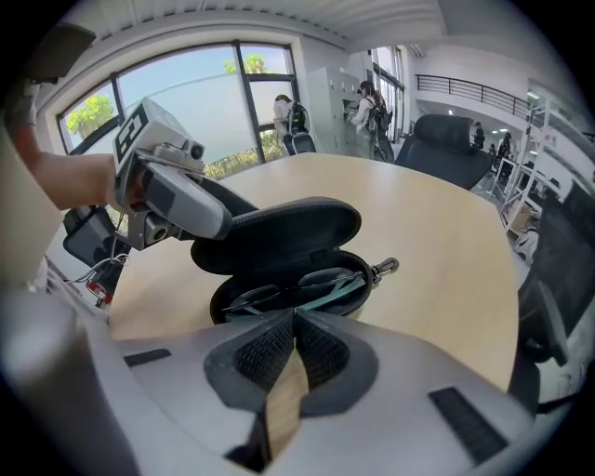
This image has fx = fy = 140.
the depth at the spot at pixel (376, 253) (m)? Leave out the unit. 0.18
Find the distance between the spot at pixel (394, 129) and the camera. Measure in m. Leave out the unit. 3.65
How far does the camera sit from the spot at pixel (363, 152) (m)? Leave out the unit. 1.78
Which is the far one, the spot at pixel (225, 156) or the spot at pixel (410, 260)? spot at pixel (225, 156)
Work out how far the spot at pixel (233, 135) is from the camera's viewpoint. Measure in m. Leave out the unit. 1.66
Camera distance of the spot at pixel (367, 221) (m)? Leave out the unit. 0.23
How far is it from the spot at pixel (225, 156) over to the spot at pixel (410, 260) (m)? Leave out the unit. 2.37
